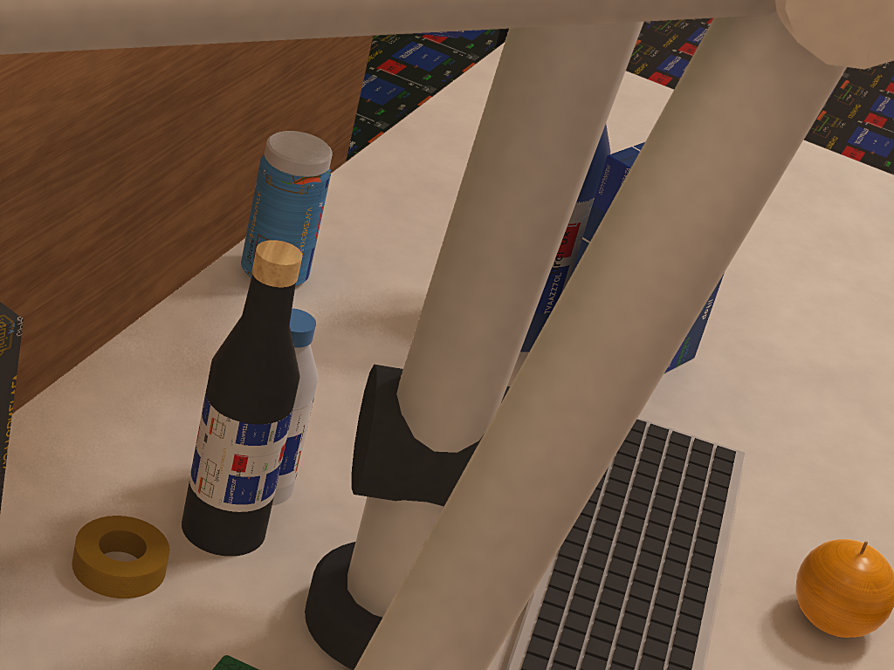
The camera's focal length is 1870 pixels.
camera range to the jar located at (x=289, y=196): 5.1 ft.
the jar located at (x=289, y=196) ↔ the point at (x=349, y=591) distance: 1.4 ft.
further back: the point at (x=2, y=10) or the point at (x=282, y=156): The point at (x=282, y=156).
the bottle located at (x=246, y=413) z distance from camera: 4.1 ft.
the point at (x=77, y=625) or the point at (x=457, y=605) in front: The point at (x=457, y=605).
nearer the camera, the point at (x=647, y=436) or the point at (x=349, y=591): The point at (x=349, y=591).
